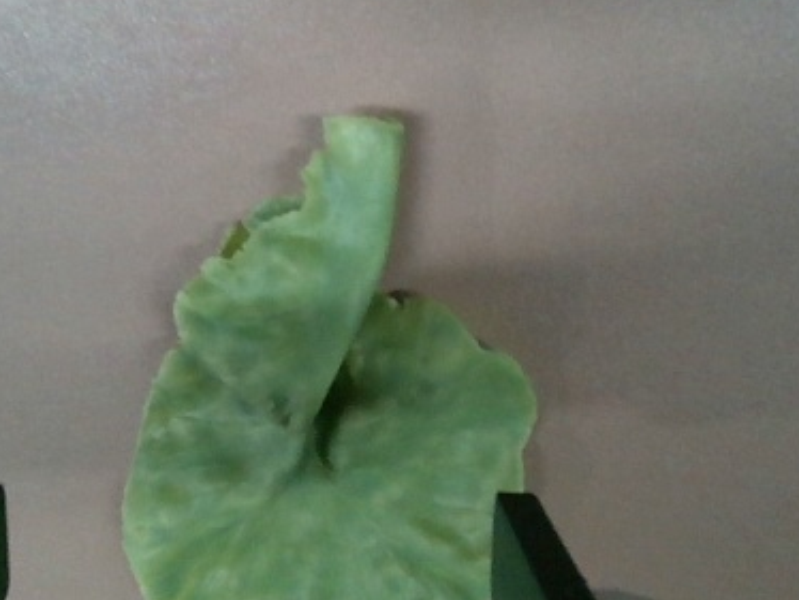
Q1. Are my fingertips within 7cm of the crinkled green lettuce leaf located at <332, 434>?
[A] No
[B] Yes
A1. B

